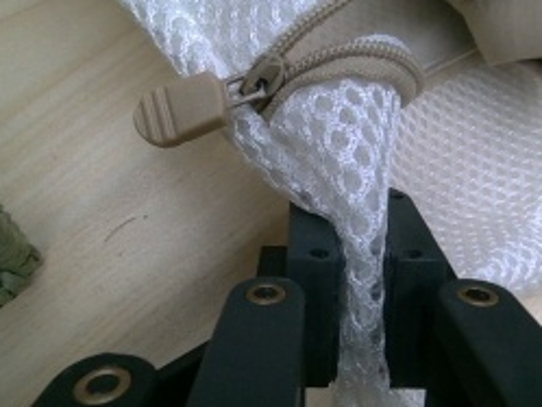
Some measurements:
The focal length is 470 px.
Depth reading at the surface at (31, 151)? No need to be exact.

Roughly 13 centimetres

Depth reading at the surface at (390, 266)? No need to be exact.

Roughly 8 centimetres

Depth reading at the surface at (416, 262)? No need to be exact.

Roughly 8 centimetres

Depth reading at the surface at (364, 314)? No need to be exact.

Roughly 8 centimetres

